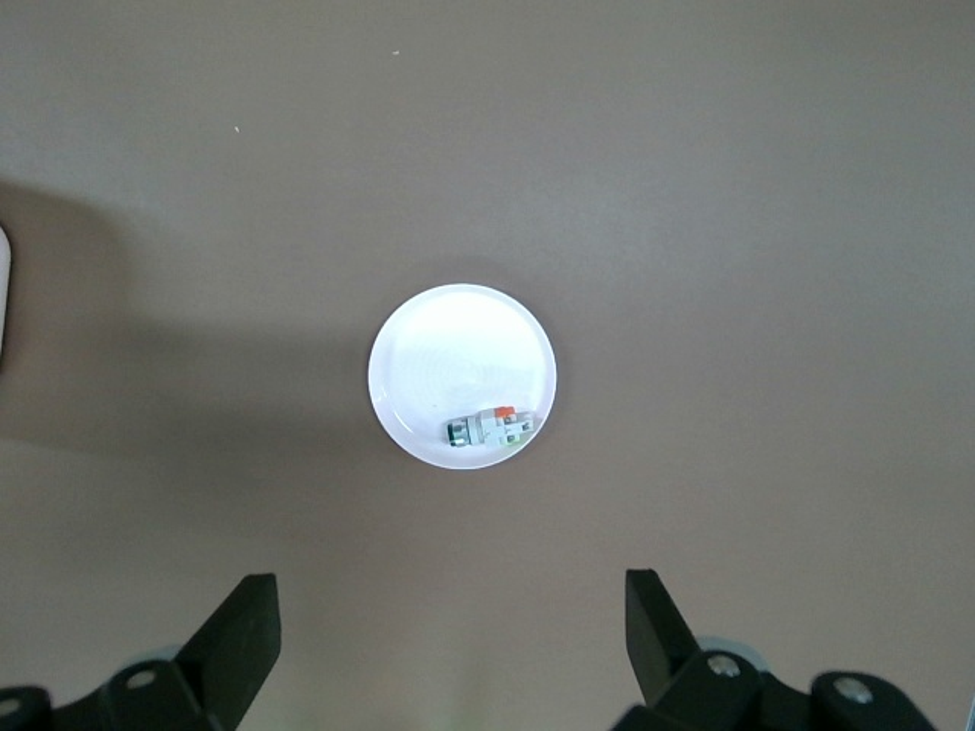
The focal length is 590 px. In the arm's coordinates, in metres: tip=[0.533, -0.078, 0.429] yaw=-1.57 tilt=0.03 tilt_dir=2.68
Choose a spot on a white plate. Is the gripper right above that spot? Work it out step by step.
White plate: at (462, 351)
Going straight down, the gripper lands at: (481, 367)
Gap right in the image ≈ -0.019 m
Gap up in the image ≈ 0.017 m
Image right, in the arm's axes = (cos(yaw), sin(yaw)) = (cos(-1.57), sin(-1.57)) = (0.001, -1.000)
Image up, in the arm's axes = (-sin(yaw), cos(yaw)) = (1.000, 0.001)
Move = gap right * image right + gap up * image up = -0.019 * (0.001, -1.000) + 0.017 * (1.000, 0.001) = (0.017, 0.019) m
New position = tip + move = (0.533, -0.078) + (0.017, 0.019) = (0.550, -0.059) m
Distance to move = sqrt(0.017^2 + 0.019^2) = 0.025 m
Lined up (within 0.02 m)? 0.025 >= 0.02, so no
